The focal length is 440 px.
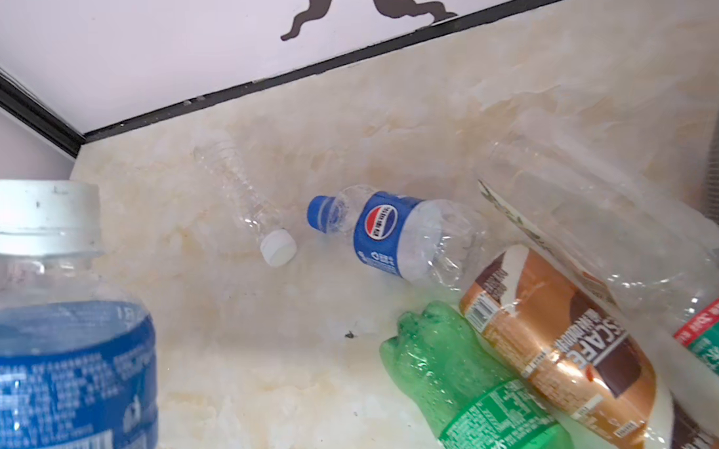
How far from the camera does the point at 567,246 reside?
11.53 inches

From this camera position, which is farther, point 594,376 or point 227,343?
point 227,343

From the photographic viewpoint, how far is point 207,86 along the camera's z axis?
0.62 meters

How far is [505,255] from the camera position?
28.9 centimetres

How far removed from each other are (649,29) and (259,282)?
1.230 ft

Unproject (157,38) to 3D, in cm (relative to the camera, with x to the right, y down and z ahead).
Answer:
(-26.7, -22.8, 55.8)

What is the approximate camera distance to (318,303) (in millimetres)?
396

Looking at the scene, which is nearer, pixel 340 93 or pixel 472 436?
pixel 472 436

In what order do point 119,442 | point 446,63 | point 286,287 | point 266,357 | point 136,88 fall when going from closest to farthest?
point 119,442 < point 266,357 < point 286,287 < point 446,63 < point 136,88

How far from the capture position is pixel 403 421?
0.33m

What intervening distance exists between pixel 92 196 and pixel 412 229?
229mm

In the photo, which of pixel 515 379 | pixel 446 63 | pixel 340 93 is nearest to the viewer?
pixel 515 379

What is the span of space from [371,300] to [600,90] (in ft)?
0.77

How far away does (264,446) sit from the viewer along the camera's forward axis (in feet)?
1.16

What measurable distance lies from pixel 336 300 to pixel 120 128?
0.53 metres

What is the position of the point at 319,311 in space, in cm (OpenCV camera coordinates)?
(-3.8, 7.3, 39.1)

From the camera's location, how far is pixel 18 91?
637mm

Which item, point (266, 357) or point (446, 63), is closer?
point (266, 357)

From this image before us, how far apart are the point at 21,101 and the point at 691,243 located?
32.74 inches

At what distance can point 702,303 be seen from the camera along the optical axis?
0.840ft

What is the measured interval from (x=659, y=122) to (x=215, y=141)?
1.440ft

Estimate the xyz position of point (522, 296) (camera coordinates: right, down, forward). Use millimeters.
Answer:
(92, 41, 276)

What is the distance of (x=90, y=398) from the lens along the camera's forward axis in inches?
4.20
